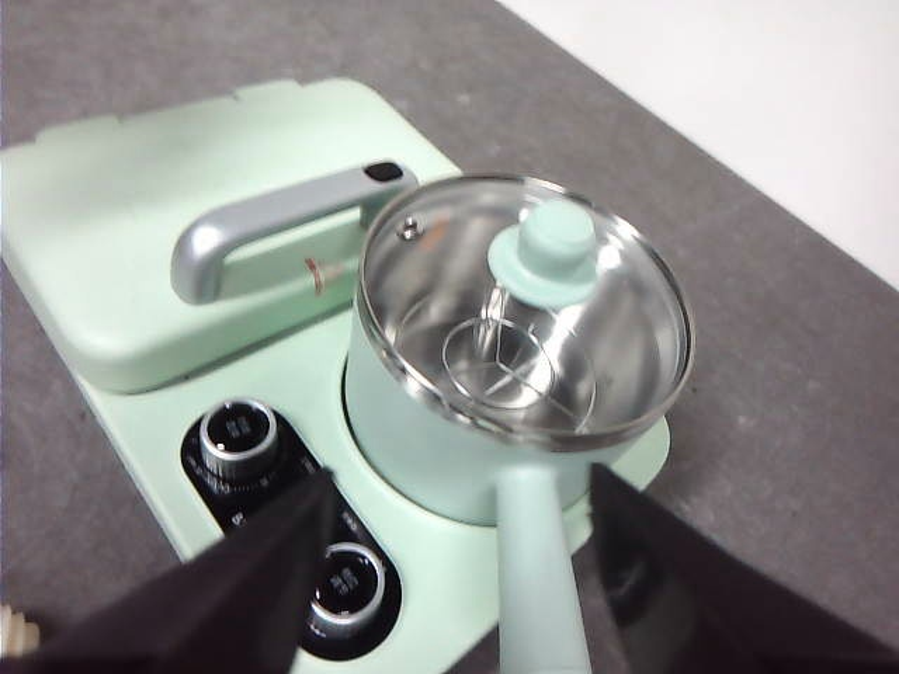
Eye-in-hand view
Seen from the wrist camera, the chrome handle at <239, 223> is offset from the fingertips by 103 mm to the left.
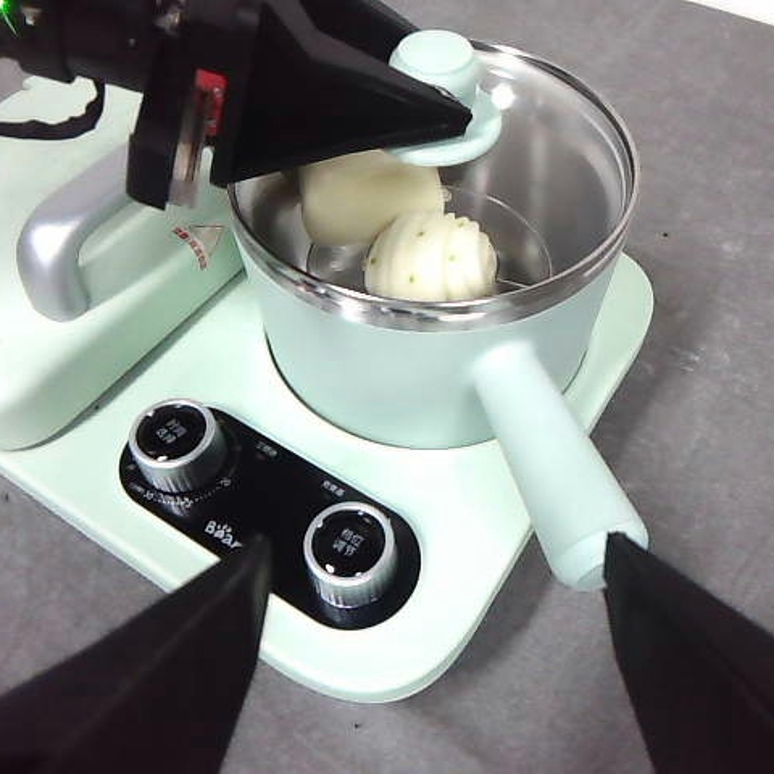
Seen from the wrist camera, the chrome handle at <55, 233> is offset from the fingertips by 145 mm to the left.
